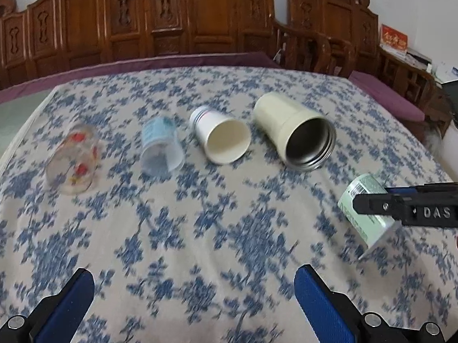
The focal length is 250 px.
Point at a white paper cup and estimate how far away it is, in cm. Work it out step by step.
Location: (222, 137)
Edges: (208, 159), (226, 115)
Span in pixels = √((226 - 208)² + (159 - 115)²) = 48 px
Physical span ≈ 6.5 cm
Depth = focal length × physical span / span in pixels = 250 × 6.5 / 48 = 33.9 cm
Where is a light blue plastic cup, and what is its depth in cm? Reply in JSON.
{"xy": [161, 153], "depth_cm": 31.8}
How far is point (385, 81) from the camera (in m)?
1.11
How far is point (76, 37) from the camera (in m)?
1.03
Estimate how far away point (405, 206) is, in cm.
13.2
